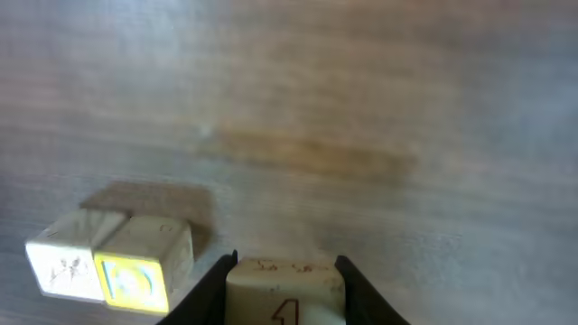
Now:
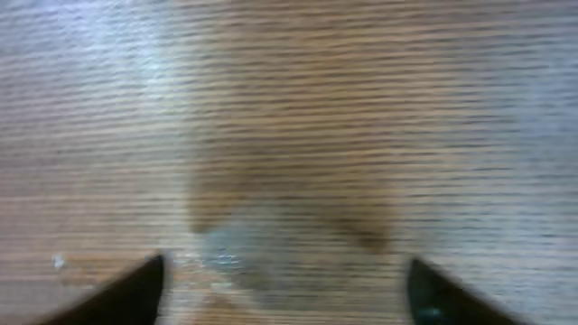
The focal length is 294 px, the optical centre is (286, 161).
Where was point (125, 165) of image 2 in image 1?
[316, 39]
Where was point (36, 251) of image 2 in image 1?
[186, 117]
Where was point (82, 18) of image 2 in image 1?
out of view
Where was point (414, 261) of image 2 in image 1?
on the gripper
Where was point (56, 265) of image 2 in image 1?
[200, 135]
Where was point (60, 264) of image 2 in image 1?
[205, 135]
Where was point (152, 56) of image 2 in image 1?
out of view
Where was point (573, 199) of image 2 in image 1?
out of view
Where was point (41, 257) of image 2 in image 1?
[188, 124]
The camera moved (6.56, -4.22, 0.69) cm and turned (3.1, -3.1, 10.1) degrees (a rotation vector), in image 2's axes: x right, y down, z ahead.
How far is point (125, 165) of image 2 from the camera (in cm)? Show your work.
In image 1: (316, 39)
Lens distortion: small
With the camera's turn undone = (316, 39) rotated by (-3.1, 3.1, -10.1) degrees = (311, 52)
Parallax in x = 311 - 125 = 186 px
Pixels from centre = 311 - 286 = 25 px
Depth = (focal length * move right - pixels from centre * move ahead) / parallax = (294 * 6.56 - 25 * 0.69) / 186 = (1928.64 - 17.25) / 186 = 1911.39 / 186 = 10.3 cm
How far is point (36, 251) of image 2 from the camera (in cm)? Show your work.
In image 1: (186, 117)
Lens distortion: small
With the camera's turn undone = (186, 117) rotated by (-3.1, 3.1, -10.1) degrees = (199, 150)
Parallax in x = 199 - 36 = 163 px
Pixels from centre = 199 - 286 = -87 px
Depth = (focal length * move right - pixels from centre * move ahead) / parallax = (294 * 6.56 - (-87) * 0.69) / 163 = (1928.64 - (-60.03)) / 163 = 1988.67 / 163 = 12.2 cm
